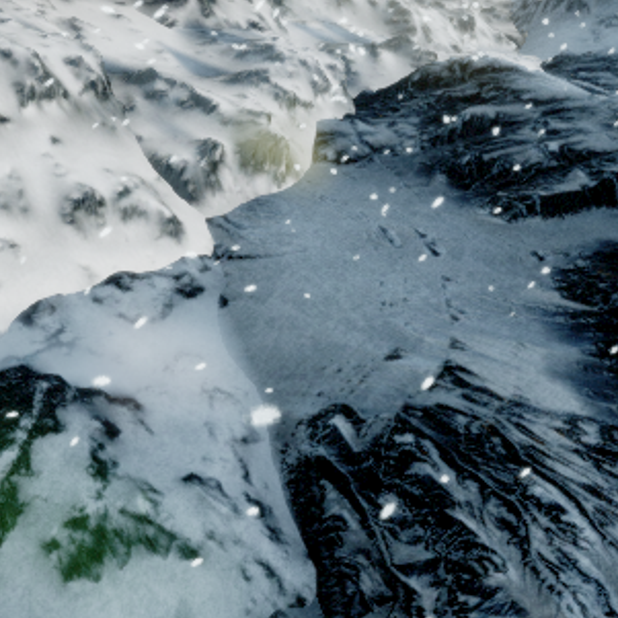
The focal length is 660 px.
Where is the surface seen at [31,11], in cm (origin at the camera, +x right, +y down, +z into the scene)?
(-365, -392, 792)

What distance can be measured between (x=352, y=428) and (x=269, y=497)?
82 cm

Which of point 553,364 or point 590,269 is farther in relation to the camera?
point 590,269

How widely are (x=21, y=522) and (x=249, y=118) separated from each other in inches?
219

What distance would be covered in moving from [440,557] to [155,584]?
1.65 metres

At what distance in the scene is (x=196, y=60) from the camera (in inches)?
366

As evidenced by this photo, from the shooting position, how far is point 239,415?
16.9 feet

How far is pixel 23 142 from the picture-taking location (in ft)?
19.2

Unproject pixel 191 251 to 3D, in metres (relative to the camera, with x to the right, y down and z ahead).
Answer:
(-1.21, -0.60, 6.56)

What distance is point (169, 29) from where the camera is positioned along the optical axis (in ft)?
32.5

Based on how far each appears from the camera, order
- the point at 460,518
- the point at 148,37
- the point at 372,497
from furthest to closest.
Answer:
the point at 148,37 > the point at 372,497 > the point at 460,518

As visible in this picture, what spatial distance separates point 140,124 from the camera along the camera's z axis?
744 centimetres

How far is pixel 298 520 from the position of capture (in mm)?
4646

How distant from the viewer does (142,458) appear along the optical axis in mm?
4384

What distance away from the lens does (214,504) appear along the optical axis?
4.35 m

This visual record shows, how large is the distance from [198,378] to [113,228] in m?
1.79

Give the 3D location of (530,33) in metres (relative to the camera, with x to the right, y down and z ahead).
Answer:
(7.24, -9.19, 21.97)

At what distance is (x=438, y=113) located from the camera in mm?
10232

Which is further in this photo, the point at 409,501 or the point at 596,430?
the point at 596,430

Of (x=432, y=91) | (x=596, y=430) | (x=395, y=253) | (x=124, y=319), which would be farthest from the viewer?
(x=432, y=91)

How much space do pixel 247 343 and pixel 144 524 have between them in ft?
7.04

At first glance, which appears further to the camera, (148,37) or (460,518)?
(148,37)

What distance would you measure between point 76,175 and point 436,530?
4323 millimetres
